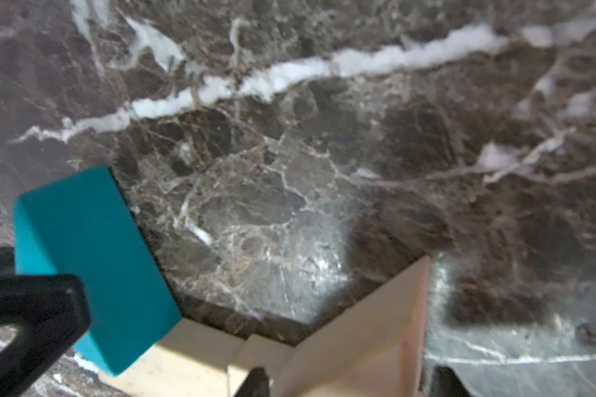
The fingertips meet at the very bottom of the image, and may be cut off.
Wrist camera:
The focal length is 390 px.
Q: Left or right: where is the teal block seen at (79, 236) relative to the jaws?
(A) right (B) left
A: (B) left
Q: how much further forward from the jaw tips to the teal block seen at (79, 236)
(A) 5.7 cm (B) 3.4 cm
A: (B) 3.4 cm
